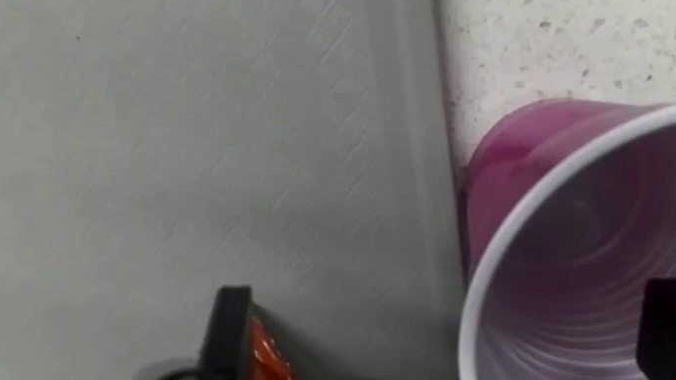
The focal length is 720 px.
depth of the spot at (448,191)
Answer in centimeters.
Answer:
The depth is 23.1 centimeters.
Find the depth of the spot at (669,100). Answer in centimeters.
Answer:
I'd say 23.8 centimeters.
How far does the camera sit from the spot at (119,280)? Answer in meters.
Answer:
Approximately 0.256 meters.
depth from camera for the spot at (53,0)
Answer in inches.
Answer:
Roughly 9.1 inches from the viewpoint.
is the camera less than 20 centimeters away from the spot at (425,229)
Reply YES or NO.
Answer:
NO.
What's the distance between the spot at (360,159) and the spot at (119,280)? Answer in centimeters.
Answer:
I get 9.7 centimeters.
